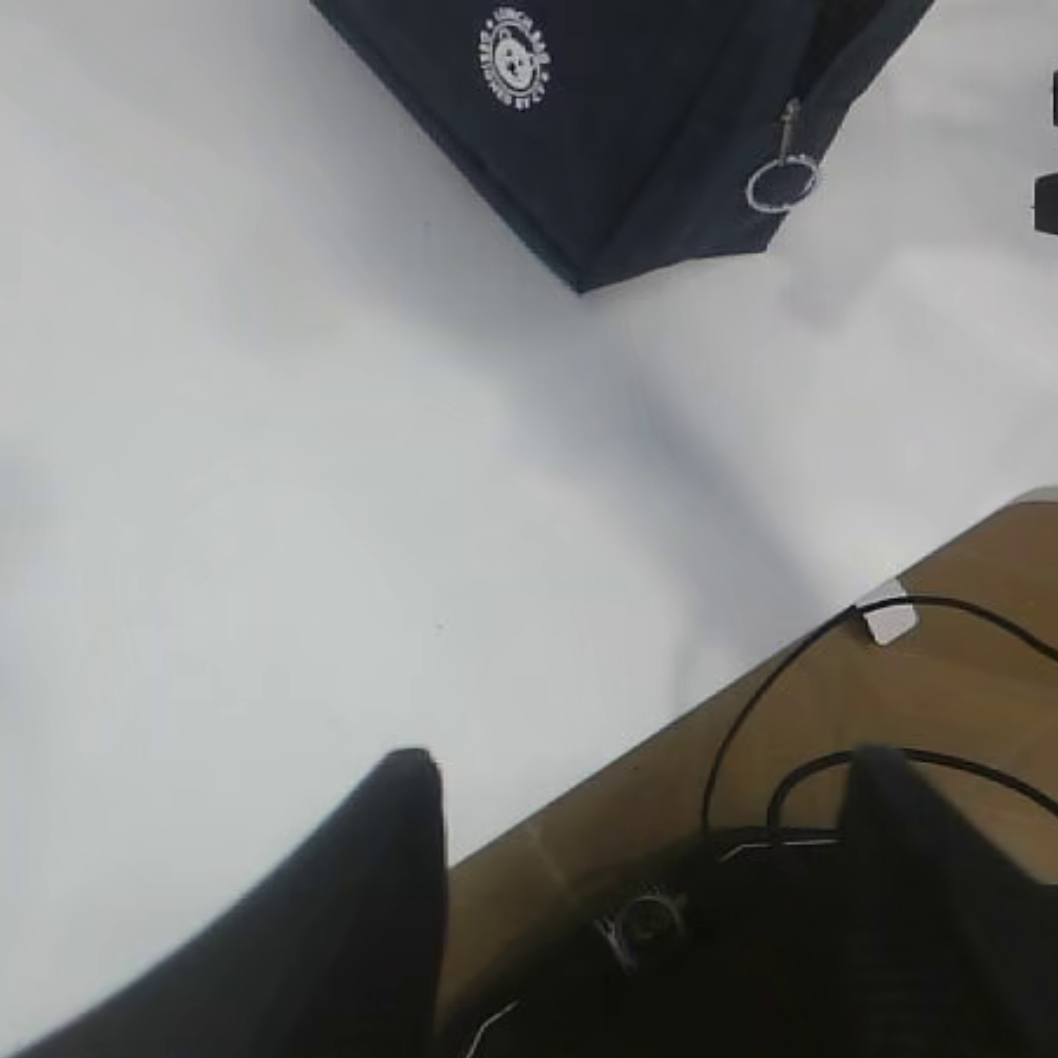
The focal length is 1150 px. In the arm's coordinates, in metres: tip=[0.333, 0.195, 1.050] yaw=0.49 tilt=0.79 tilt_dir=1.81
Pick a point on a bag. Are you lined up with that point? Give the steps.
Bag: pixel (648, 106)
Going straight down, the gripper lands at: (420, 945)
Gap right in the image ≈ 0.049 m
Gap up in the image ≈ 0.266 m
Image right, in the arm's axes = (cos(yaw), sin(yaw)) = (cos(0.49), sin(0.49)) = (0.882, 0.471)
Image up, in the arm's axes = (-sin(yaw), cos(yaw)) = (-0.471, 0.882)
Move = gap right × image right + gap up × image up = 0.049 × (0.882, 0.471) + 0.266 × (-0.471, 0.882) = (-0.082, 0.258) m
Goal = tip + move = (0.333, 0.195) + (-0.082, 0.258) = (0.251, 0.453) m
Length of the move = √((-0.082)² + 0.258²) = 0.271 m
Lined up (within 0.02 m)? 0.271 ≥ 0.02, so no
